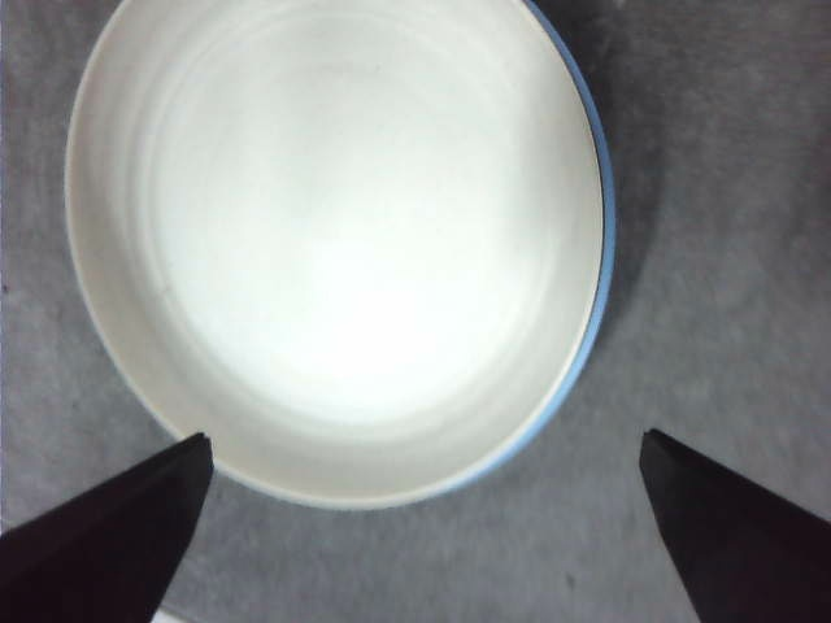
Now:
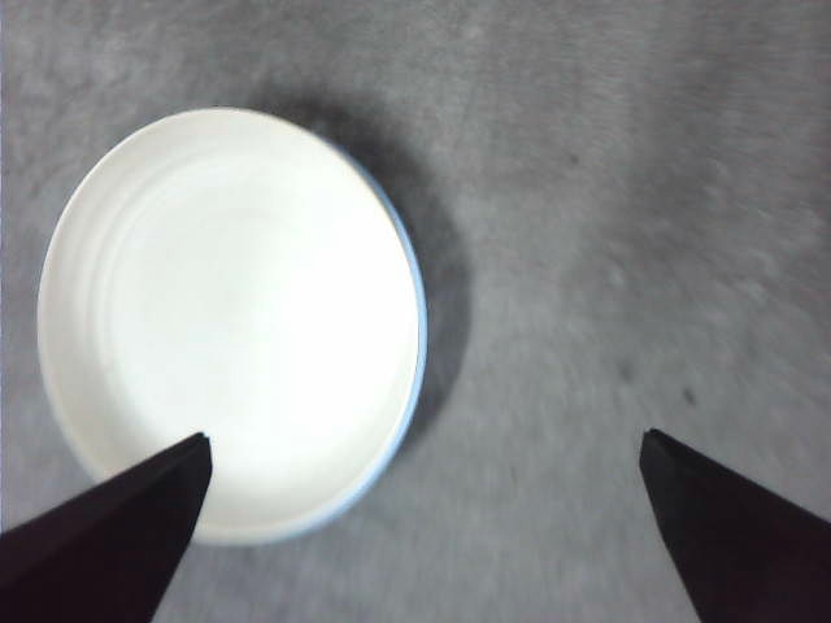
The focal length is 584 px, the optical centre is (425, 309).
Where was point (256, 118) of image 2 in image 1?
out of view
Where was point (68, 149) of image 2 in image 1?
out of view
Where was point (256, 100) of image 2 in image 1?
out of view
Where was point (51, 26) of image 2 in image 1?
out of view
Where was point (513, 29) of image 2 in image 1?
out of view
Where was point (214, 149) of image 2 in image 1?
out of view
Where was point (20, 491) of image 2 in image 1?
out of view
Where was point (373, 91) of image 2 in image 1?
out of view
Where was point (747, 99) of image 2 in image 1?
out of view
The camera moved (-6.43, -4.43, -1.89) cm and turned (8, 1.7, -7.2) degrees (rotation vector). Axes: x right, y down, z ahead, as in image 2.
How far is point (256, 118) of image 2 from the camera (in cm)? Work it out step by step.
Same point in image 1: out of view, so can't triangulate
Estimated depth: about 26.1 cm
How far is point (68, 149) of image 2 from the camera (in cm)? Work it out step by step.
Same point in image 1: out of view, so can't triangulate
Estimated depth: about 35.1 cm
